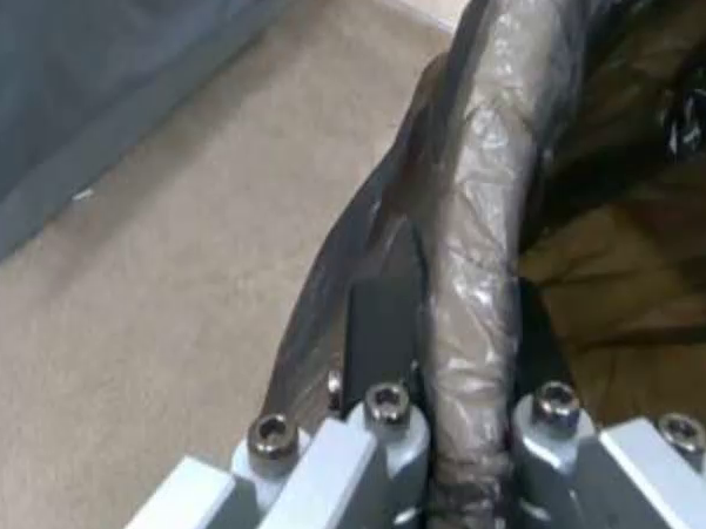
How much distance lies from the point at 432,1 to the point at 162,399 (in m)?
0.750

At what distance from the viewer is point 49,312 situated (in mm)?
610

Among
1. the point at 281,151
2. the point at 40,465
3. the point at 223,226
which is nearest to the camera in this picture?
the point at 40,465

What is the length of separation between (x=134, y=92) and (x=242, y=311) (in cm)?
22.6

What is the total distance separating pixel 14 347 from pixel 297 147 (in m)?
0.395

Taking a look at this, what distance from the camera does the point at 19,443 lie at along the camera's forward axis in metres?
0.531

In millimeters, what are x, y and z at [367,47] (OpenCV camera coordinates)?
(25, -281, 986)

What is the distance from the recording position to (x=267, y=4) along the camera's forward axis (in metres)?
0.920

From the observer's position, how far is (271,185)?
0.762m

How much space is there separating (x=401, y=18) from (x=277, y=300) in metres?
0.580

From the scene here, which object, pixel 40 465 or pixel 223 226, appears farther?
pixel 223 226

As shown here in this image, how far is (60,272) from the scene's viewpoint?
63.8cm

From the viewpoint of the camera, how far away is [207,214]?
714mm

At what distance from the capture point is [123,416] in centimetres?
55.8

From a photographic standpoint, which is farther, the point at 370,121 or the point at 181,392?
the point at 370,121

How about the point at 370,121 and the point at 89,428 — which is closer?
the point at 89,428

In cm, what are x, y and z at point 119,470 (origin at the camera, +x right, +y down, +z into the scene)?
(-21.4, 14.2, 52.9)

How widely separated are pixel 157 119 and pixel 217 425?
357 millimetres

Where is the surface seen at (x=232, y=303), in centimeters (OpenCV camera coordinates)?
(-13.5, 3.3, 64.6)

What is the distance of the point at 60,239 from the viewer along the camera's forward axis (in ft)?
2.165

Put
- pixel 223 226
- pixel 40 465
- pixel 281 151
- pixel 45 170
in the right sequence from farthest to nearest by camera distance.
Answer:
pixel 281 151 → pixel 223 226 → pixel 45 170 → pixel 40 465

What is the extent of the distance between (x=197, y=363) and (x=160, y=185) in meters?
0.215

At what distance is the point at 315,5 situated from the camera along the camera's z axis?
1029mm
